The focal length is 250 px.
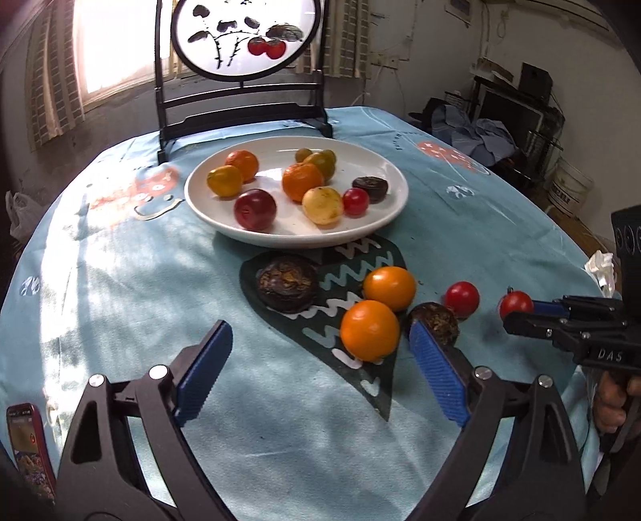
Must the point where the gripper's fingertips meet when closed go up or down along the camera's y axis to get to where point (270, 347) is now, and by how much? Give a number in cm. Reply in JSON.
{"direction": "down", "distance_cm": 2.8}

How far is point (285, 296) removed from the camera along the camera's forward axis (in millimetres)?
167

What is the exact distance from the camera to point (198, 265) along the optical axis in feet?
0.651

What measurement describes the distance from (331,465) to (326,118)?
21.97 inches

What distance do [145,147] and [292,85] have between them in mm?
371

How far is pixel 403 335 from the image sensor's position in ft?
0.550

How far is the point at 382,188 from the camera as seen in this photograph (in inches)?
10.48

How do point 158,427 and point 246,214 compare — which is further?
point 246,214

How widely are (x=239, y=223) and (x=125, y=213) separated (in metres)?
0.181

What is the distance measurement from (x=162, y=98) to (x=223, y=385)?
50.5 centimetres

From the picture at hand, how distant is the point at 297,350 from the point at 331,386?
34 millimetres

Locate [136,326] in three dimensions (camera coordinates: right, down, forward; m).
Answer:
(-0.144, 0.056, 0.148)

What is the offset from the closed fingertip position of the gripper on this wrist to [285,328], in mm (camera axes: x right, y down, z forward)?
(-25, 17, 38)

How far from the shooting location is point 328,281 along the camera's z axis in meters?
0.203

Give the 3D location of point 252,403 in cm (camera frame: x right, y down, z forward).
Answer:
(-4.1, 9.0, 12.5)

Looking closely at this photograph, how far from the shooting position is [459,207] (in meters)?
0.296

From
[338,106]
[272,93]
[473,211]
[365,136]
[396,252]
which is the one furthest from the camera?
[338,106]

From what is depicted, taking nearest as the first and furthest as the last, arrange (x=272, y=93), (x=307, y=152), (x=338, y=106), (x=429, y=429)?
1. (x=429, y=429)
2. (x=307, y=152)
3. (x=272, y=93)
4. (x=338, y=106)

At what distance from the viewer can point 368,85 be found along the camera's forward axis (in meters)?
1.047

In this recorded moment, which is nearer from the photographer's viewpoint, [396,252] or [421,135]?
[396,252]

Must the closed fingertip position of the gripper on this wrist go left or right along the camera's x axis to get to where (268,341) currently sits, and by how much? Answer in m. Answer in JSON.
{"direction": "left", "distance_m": 0.035}

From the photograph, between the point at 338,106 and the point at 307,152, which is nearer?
the point at 307,152

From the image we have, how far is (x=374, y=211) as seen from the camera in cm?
26.2

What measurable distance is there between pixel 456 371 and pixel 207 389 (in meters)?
0.090

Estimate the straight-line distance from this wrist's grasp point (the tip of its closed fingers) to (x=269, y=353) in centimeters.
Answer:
5.2

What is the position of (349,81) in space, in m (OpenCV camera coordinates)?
(0.144, -0.860, 1.000)

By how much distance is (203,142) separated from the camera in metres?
0.428
